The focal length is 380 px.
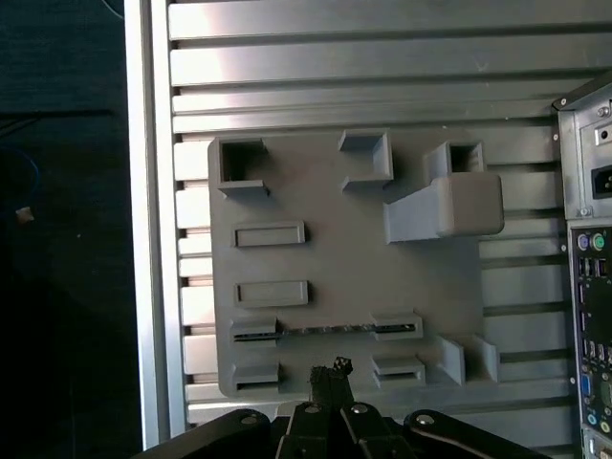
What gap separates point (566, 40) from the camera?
323 mm

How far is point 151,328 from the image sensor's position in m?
0.308

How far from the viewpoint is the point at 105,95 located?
1.166 meters

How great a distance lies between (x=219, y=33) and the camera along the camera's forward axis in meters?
0.319

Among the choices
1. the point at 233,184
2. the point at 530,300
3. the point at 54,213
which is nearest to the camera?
the point at 233,184

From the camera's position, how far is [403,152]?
1.020 ft

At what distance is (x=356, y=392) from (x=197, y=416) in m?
0.131

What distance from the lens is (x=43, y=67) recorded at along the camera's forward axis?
1.174m

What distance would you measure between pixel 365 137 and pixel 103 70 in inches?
47.29

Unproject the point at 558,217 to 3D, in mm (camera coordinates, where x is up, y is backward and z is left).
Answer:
(15, -320, -217)

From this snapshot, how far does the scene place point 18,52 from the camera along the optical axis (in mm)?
1176

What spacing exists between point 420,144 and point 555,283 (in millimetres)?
164

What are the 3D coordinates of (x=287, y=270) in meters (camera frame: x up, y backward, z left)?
(-0.028, -0.305, 0.014)

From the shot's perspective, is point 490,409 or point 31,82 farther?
point 31,82

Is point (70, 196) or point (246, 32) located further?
point (70, 196)

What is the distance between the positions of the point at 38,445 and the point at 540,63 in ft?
4.925

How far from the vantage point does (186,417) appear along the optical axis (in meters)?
0.308
